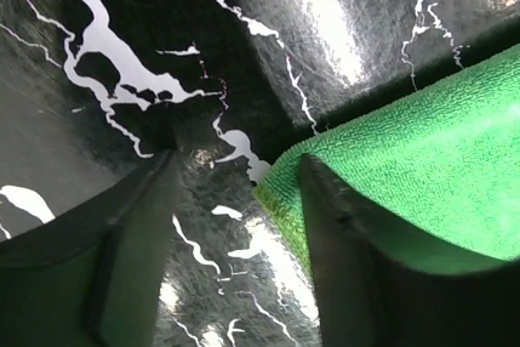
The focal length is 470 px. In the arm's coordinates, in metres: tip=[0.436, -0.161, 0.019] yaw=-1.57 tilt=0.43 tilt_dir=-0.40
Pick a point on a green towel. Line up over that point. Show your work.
Green towel: pixel (503, 159)
Spot straight below the gripper: (233, 154)
Offset right in the picture ≈ 0.092 m
Offset up in the picture ≈ -0.004 m
Picture right, in the arm's axes = (cos(yaw), sin(yaw)) = (cos(-1.57), sin(-1.57)) = (0.001, -1.000)
Picture up, in the arm's axes = (-sin(yaw), cos(yaw)) = (1.000, 0.001)
Move = offset right × picture right + offset up × picture up = 0.092 × (0.001, -1.000) + (-0.004) × (1.000, 0.001) = (-0.004, -0.092) m
New position = tip + move = (0.436, -0.161) + (-0.004, -0.092) = (0.432, -0.253) m
Distance to move = √((-0.004)² + (-0.092)²) = 0.092 m
Lined up to begin with (within 0.02 m)? 0.092 ≥ 0.02, so no
